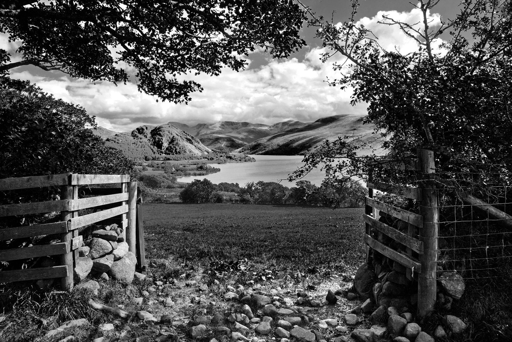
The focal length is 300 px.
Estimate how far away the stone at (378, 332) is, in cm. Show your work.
Opposite edges: (369, 329), (387, 329)
Real size: about 31.9 cm
Size in the image = 387 - 369 = 18 px
Distance = focal length * real size / size in the image = 300 * 31.9 / 18 = 531.7 cm
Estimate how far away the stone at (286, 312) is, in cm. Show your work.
Opposite edges: (276, 311), (294, 313)
Real size: about 39.6 cm
Size in the image = sqrt((294 - 276)^2 + (313 - 311)^2) = 18 px
Distance = focal length * real size / size in the image = 300 * 39.6 / 18 = 660.0 cm
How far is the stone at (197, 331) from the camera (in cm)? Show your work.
Opposite edges: (188, 331), (205, 331)
Real size: about 32.0 cm
Size in the image = 205 - 188 = 17 px
Distance = focal length * real size / size in the image = 300 * 32.0 / 17 = 564.7 cm
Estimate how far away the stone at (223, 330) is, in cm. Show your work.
Opposite edges: (214, 331), (230, 331)
Real size: about 30.5 cm
Size in the image = 230 - 214 = 16 px
Distance = focal length * real size / size in the image = 300 * 30.5 / 16 = 571.9 cm
